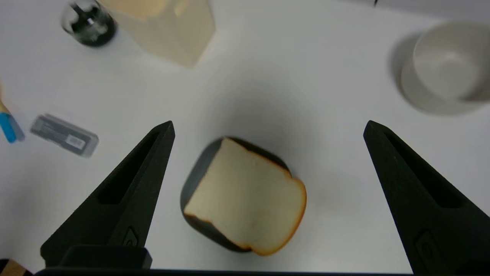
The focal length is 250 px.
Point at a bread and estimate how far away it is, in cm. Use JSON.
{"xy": [245, 199], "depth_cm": 29.7}
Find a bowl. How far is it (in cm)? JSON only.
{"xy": [444, 65], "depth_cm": 34.2}
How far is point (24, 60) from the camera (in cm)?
47.5
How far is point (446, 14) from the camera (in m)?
0.374
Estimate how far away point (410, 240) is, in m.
0.088
